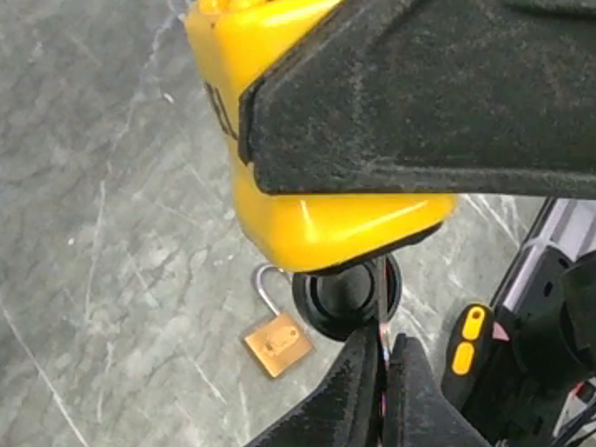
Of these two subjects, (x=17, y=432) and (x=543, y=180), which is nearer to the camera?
(x=543, y=180)

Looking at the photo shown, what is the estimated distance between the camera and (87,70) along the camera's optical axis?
0.516 m

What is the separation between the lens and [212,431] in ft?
1.424

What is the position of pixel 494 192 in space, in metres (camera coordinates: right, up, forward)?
(0.025, 0.004, 0.090)

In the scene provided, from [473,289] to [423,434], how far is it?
1.574ft

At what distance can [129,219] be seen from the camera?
0.477 m

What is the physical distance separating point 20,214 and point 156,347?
4.34 inches

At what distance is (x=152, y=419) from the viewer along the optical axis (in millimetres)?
426

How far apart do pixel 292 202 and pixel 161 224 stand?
0.397 m

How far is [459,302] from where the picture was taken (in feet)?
1.779

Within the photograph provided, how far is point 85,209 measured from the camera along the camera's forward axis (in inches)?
18.49

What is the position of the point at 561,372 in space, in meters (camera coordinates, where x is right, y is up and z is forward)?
(0.188, -0.107, 0.488)

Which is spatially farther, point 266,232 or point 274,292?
point 274,292

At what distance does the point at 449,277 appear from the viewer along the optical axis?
1.799ft

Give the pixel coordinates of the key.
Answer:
(388, 341)

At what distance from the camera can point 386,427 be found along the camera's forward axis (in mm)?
95

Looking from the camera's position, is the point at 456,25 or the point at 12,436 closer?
the point at 456,25

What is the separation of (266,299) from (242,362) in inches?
1.78
